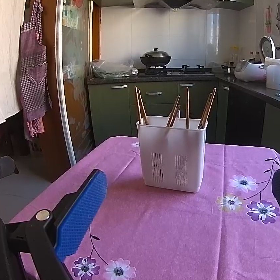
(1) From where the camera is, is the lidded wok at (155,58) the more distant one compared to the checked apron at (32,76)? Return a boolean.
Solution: true
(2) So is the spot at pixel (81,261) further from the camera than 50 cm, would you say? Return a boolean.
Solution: false
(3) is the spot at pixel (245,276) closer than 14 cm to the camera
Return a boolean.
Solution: false
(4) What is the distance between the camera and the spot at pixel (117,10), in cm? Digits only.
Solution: 208.0
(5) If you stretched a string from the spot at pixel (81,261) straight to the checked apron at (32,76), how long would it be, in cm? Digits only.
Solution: 133.0
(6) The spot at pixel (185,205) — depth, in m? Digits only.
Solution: 0.414
